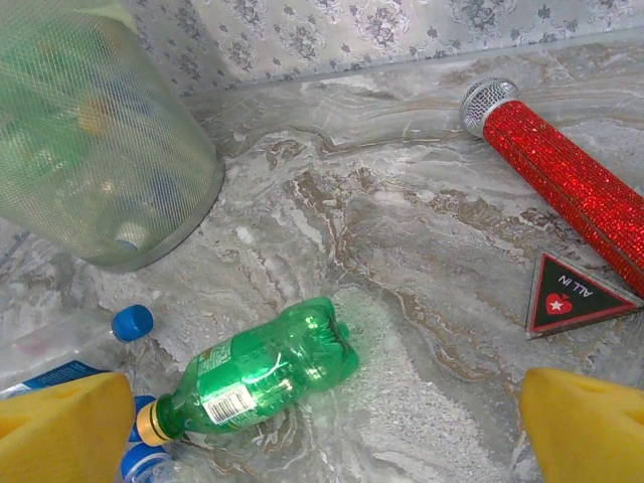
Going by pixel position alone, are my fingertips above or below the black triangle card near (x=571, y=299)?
In the photo, the fingertips are below the black triangle card near (x=571, y=299).
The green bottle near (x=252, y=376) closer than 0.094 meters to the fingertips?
Nope
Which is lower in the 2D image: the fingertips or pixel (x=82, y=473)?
In the 2D image, pixel (x=82, y=473) appears lower than the fingertips.
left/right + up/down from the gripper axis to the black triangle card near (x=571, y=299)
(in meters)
You'd move 0.154 meters to the right and 0.065 meters down.
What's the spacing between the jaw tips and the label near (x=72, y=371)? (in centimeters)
I estimate 34.6 centimeters.
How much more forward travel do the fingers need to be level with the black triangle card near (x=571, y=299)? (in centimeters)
About 13.5 centimeters along the axis.
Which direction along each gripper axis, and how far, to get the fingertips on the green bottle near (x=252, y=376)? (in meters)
In the end effector's own frame, reaching the green bottle near (x=252, y=376) takes a move of 0.045 meters to the left, 0.110 meters down and 0.117 meters forward.
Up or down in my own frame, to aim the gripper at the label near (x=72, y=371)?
To aim directly at the label near (x=72, y=371), the end effector must shift, in its own frame, down.
